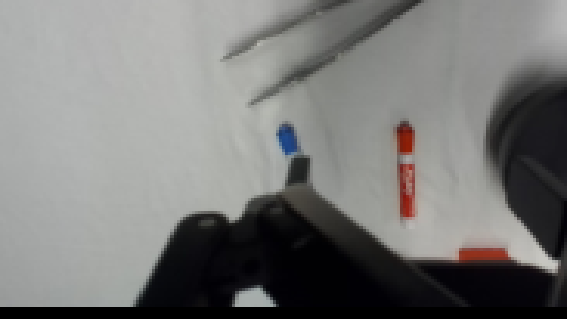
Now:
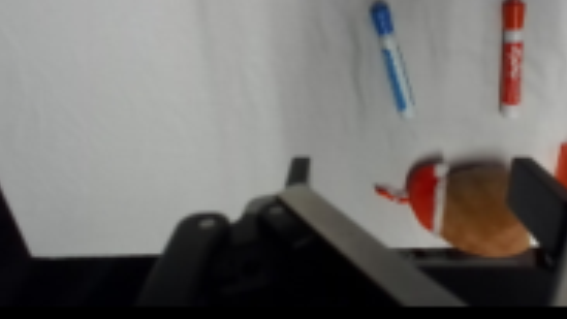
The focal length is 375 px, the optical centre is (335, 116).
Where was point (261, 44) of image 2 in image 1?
[178, 157]
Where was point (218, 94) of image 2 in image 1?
[136, 200]
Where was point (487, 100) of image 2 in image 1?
[389, 212]
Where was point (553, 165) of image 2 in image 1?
hidden
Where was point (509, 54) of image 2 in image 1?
[403, 174]
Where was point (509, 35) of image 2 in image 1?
[402, 158]
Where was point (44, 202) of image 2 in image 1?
out of view
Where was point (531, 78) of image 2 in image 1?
[427, 193]
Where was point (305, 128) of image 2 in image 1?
hidden
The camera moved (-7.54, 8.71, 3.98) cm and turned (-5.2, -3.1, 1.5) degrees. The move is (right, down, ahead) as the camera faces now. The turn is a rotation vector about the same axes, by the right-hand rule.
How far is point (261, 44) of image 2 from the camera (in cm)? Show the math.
In image 1: (178, 157)
Lens distortion: small
Without the rotation = (178, 157) rotated by (5.2, 3.1, -1.5) degrees = (203, 126)
Disparity in y = 126 - 44 = 82 px
Pixels from centre = 126 - 116 = 10 px
Depth = (focal length · move down - pixels from centre · move ahead) / disparity = (375 · 8.71 - 10 · 3.98) / 82 = (3266.25 - 39.8) / 82 = 3226.45 / 82 = 39.3 cm
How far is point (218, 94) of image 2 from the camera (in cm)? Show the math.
In image 1: (136, 200)
Lens distortion: small
Without the rotation = (136, 200) rotated by (5.2, 3.1, -1.5) degrees = (166, 168)
Disparity in y = 168 - 94 = 74 px
Pixels from centre = 168 - 116 = 52 px
Depth = (focal length · move down - pixels from centre · move ahead) / disparity = (375 · 8.71 - 52 · 3.98) / 74 = (3266.25 - 206.96) / 74 = 3059.29 / 74 = 41.3 cm
